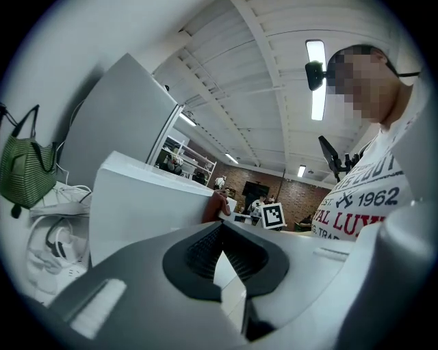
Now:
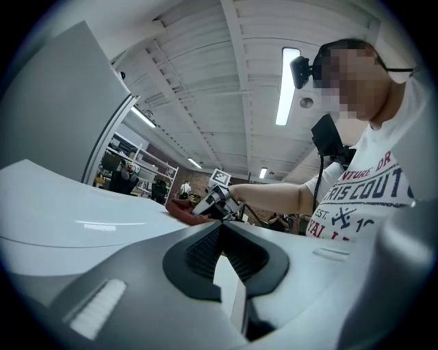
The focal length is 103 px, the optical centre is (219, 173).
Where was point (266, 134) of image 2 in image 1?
[304, 129]
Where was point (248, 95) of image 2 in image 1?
[281, 90]
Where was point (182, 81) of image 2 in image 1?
[216, 82]
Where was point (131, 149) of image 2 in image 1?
[175, 145]
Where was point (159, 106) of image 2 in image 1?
[197, 106]
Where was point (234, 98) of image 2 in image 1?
[268, 94]
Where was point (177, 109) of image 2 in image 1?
[214, 108]
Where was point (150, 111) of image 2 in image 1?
[190, 112]
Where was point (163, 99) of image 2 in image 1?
[201, 100]
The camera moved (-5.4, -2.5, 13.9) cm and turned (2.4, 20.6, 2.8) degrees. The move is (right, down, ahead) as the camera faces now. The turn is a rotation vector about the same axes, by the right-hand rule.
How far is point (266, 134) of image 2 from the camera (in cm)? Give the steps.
Match in image 1: (304, 129)
Lens distortion: too large to triangulate
Estimated depth ≈ 242.4 cm
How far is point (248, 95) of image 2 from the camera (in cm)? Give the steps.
Match in image 1: (281, 90)
Lens distortion: too large to triangulate
Estimated depth ≈ 145.2 cm
